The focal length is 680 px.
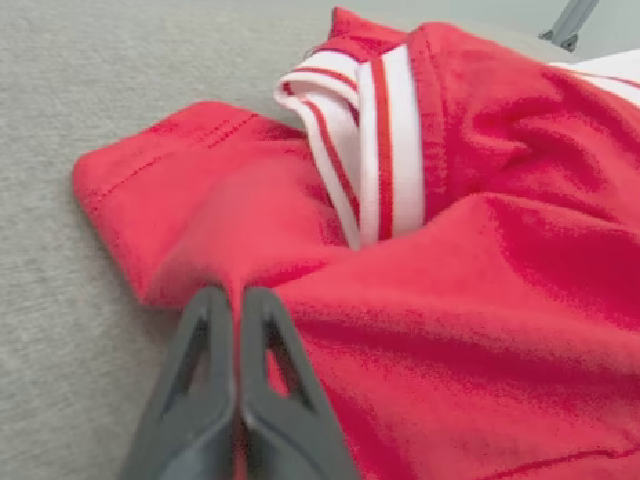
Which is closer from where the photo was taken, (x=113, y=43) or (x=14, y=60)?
(x=14, y=60)

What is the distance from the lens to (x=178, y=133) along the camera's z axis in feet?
0.666

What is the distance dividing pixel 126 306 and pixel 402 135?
0.079 metres

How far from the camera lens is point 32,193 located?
0.172 metres

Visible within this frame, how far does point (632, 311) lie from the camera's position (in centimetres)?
15.6

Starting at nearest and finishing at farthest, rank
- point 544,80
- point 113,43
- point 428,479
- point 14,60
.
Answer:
point 428,479, point 544,80, point 14,60, point 113,43

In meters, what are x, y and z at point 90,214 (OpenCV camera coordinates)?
(-0.059, -0.007, 0.170)

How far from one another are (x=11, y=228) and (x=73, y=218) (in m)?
0.016

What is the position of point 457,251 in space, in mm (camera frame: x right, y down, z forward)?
(29, 3, 148)

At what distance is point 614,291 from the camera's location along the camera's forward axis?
6.14 inches

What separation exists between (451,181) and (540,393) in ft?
0.186

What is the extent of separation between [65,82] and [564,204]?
16.2 centimetres

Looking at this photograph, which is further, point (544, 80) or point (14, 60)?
point (14, 60)

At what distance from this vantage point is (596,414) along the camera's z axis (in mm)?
141

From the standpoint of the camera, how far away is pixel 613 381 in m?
0.140

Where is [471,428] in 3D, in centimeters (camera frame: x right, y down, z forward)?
(2.9, 3.6, 13.3)

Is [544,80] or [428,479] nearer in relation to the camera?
[428,479]

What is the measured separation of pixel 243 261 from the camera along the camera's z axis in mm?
130

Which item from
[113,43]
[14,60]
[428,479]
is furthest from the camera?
[113,43]

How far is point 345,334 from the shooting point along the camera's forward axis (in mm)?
129

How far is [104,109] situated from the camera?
0.218 meters

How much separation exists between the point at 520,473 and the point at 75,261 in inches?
4.30

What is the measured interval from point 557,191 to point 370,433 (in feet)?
0.256
